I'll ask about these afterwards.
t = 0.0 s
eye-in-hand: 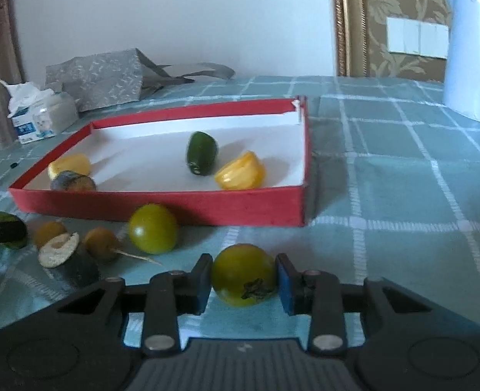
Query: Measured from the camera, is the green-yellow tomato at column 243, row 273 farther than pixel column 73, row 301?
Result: yep
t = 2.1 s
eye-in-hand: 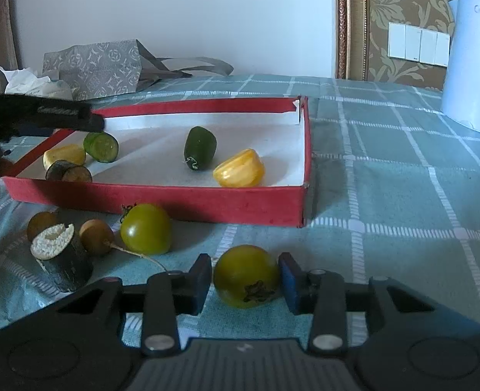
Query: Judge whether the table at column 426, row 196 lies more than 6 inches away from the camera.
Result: yep
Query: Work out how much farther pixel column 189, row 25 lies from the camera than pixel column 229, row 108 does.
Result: approximately 14.7 inches
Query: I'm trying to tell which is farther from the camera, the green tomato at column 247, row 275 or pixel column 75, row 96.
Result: pixel column 75, row 96
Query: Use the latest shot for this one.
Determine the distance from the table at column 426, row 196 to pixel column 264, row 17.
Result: approximately 26.3 inches
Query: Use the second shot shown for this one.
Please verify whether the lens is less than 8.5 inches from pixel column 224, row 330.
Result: yep
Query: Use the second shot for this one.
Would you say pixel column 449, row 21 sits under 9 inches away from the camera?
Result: nope
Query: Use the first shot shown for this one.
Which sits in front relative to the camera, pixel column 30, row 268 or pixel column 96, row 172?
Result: pixel column 30, row 268
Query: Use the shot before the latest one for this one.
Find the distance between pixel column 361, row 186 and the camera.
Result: approximately 9.1 inches
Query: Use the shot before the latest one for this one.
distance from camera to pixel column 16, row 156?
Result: approximately 17.5 inches
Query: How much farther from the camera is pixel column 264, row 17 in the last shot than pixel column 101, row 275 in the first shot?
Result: 19.3 inches
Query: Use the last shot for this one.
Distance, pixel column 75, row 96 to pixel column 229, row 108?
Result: approximately 16.8 inches
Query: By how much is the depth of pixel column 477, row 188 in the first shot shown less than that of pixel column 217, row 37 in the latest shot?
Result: 20.8 inches
